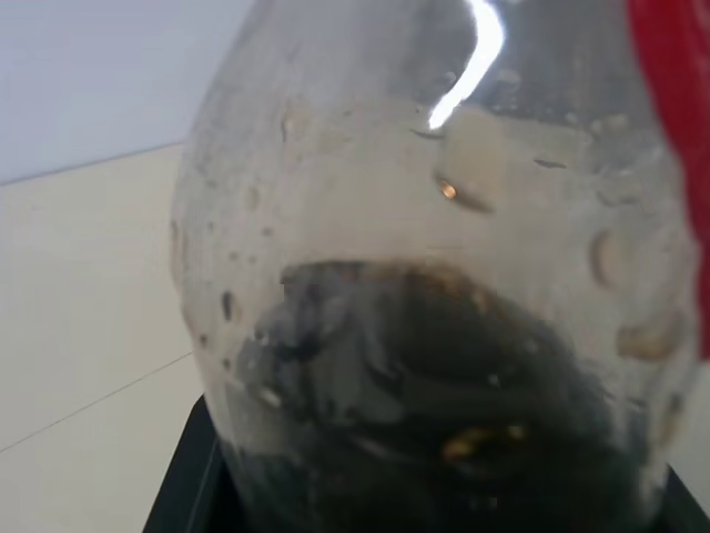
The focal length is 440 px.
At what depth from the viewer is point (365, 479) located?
0.241 feet

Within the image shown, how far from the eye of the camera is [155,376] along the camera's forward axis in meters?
0.214

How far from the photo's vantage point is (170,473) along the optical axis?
62 mm

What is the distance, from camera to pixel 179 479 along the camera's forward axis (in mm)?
61

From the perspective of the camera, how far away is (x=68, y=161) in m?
0.474
